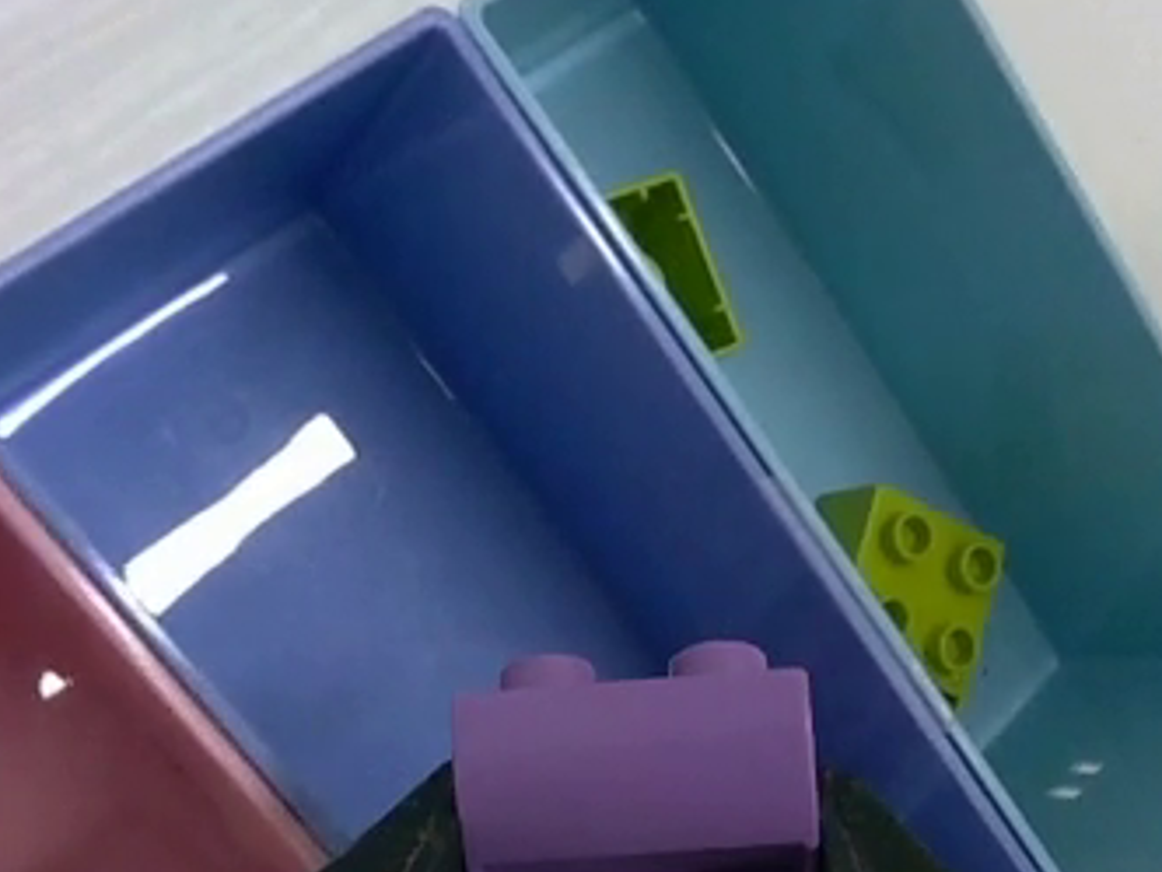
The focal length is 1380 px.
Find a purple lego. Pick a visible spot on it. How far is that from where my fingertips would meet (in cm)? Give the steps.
Where the fingertips would meet: pixel (654, 795), depth ≈ 14.9 cm
Purple lego: pixel (638, 814), depth ≈ 13.1 cm
Forward = object depth - fingertip depth = 13.1 - 14.9 = -1.8 cm
Right of the fingertips ≈ -0.1 cm
Down from the fingertips ≈ 0.0 cm
Straight-line distance = √(forward² + right² + down²) = √((-1.8)² + (-0.1)² + 0.0²) = 1.8 cm
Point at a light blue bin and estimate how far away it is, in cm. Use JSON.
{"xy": [761, 36], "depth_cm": 23.6}
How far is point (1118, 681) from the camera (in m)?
0.273
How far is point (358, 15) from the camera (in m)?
0.230
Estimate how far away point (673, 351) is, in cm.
17.9
